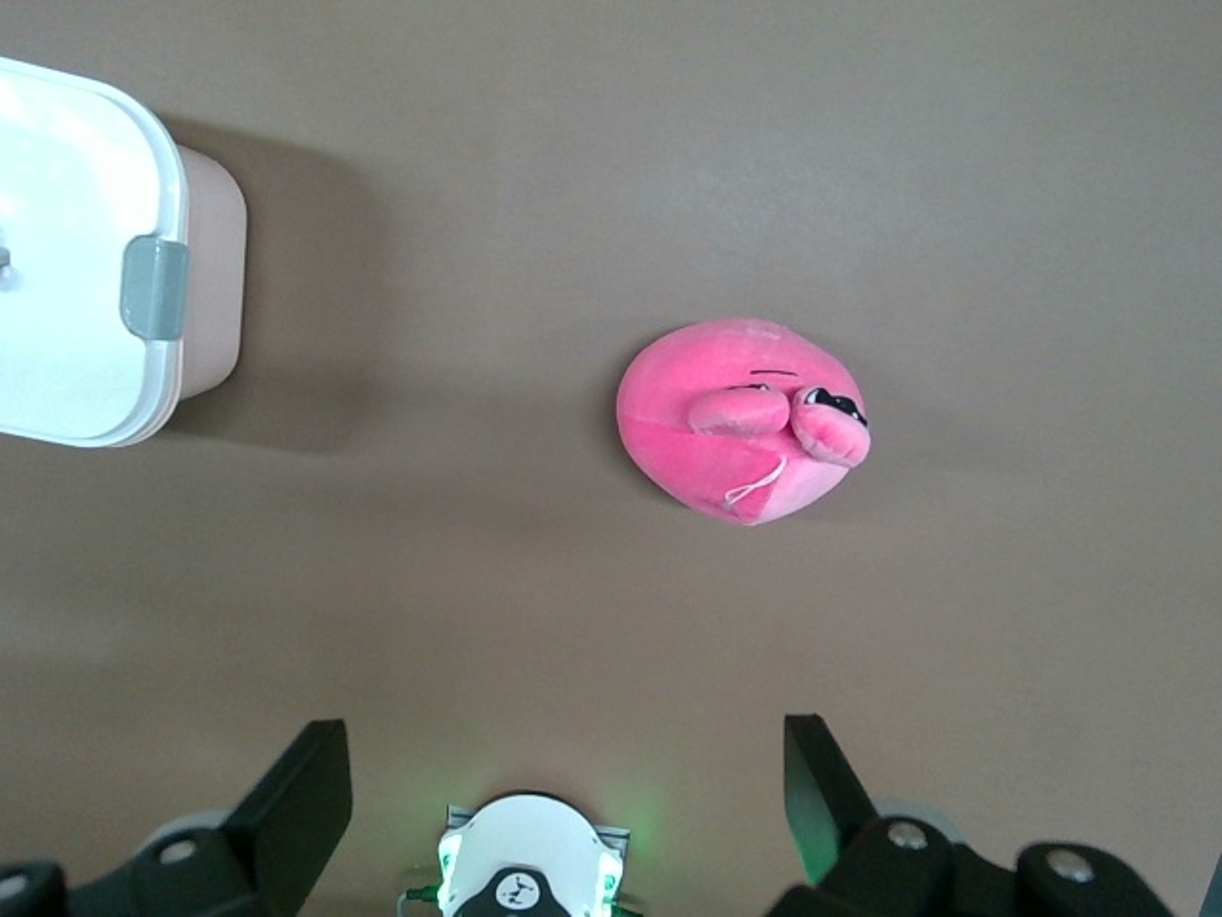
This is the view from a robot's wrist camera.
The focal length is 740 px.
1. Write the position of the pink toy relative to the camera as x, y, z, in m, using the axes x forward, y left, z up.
(0.450, -0.075, 0.026)
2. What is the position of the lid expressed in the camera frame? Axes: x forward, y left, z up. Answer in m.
(0.460, 0.330, 0.185)
